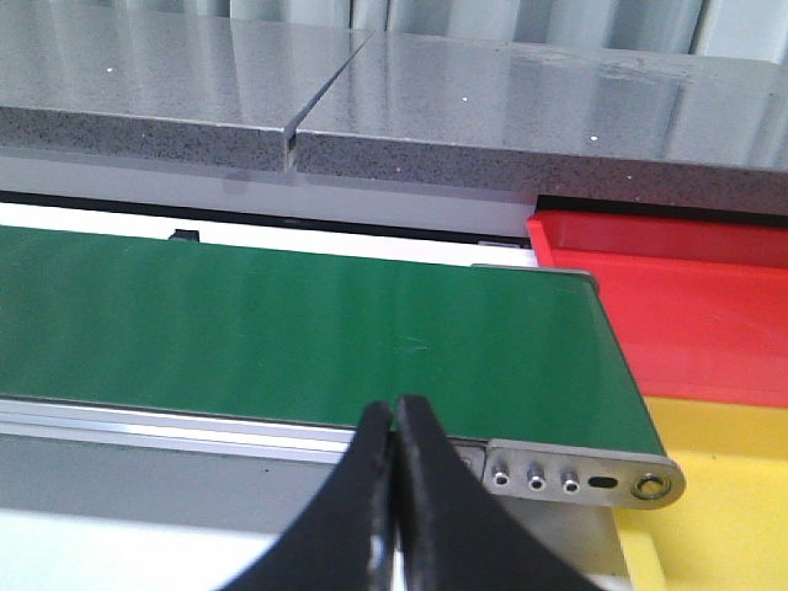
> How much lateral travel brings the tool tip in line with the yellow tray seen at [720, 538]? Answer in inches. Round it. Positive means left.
-6
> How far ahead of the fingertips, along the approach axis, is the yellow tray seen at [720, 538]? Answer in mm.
138
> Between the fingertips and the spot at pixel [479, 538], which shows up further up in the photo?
the fingertips
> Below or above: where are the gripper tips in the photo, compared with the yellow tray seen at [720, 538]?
above
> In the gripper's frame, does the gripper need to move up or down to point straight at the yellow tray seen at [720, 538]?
down
